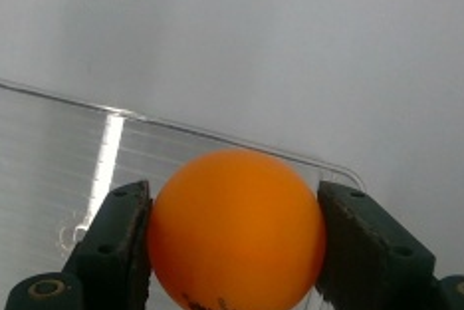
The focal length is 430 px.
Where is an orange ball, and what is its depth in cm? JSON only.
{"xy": [234, 233], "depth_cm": 7.6}
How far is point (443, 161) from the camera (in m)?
0.212
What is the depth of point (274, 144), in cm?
22.6
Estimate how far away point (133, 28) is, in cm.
23.1
